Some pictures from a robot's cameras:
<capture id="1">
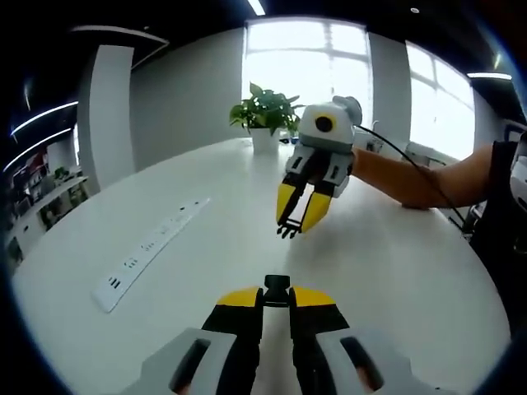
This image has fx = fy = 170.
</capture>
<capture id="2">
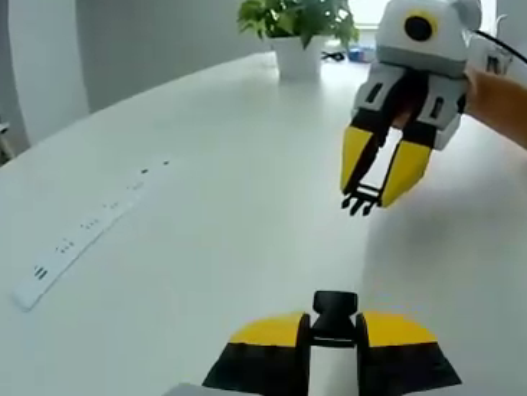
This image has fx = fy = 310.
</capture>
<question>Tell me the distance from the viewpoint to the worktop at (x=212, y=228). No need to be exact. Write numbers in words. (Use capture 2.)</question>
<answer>Twenty-eight centimetres</answer>
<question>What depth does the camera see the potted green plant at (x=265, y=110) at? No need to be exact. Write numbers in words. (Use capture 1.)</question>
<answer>Seventy-one centimetres</answer>
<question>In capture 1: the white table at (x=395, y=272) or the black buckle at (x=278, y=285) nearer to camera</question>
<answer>The black buckle</answer>
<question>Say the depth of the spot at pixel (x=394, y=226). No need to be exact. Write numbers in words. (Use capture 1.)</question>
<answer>Twenty-six centimetres</answer>
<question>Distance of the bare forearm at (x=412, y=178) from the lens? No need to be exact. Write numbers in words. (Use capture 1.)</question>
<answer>Twenty-eight centimetres</answer>
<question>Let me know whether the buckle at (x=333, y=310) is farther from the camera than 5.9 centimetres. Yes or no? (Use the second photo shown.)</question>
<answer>Yes</answer>
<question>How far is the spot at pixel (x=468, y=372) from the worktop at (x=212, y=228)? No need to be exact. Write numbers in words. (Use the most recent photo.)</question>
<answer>Twenty-three centimetres</answer>
